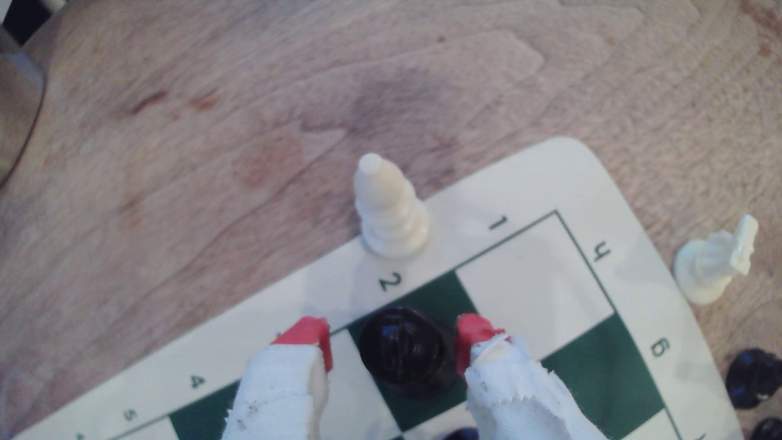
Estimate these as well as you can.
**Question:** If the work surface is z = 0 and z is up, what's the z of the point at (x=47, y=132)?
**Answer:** 0.0 inches.

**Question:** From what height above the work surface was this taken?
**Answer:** 5.9 inches.

